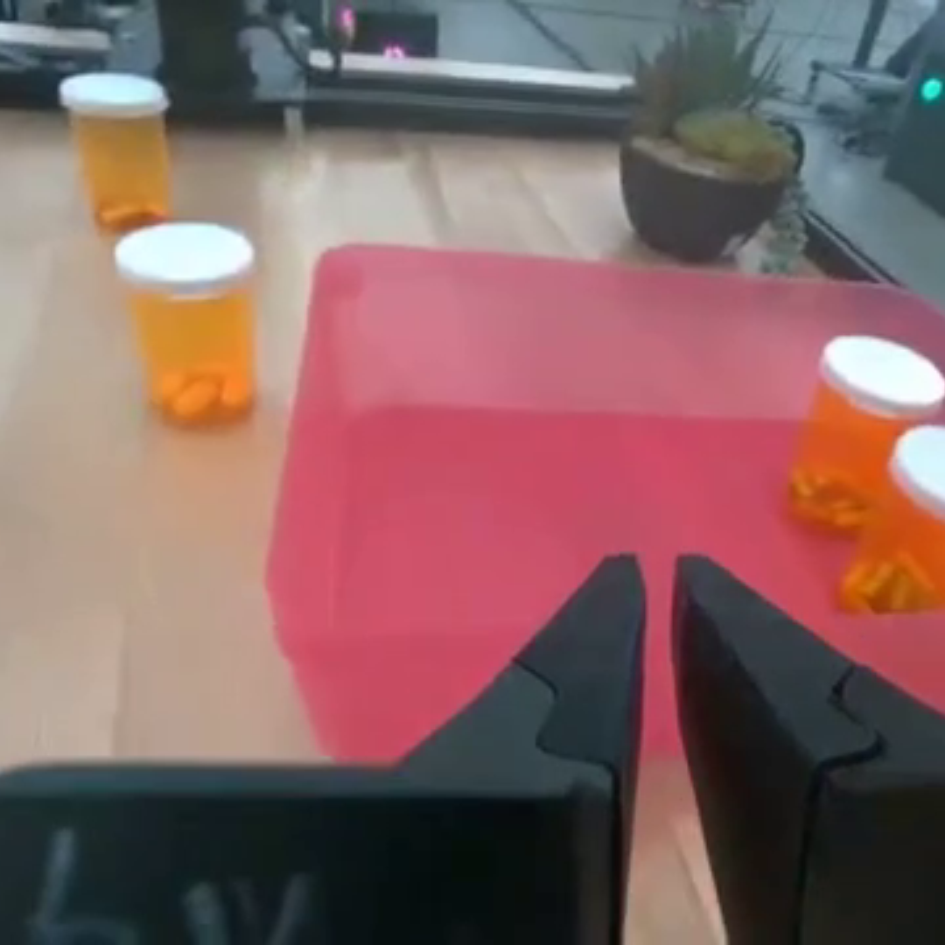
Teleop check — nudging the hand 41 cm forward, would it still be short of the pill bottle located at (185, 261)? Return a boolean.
false
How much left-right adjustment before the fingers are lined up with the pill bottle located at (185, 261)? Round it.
About 14 cm left.
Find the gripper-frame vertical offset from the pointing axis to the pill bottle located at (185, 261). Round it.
Move the gripper 2 cm up.
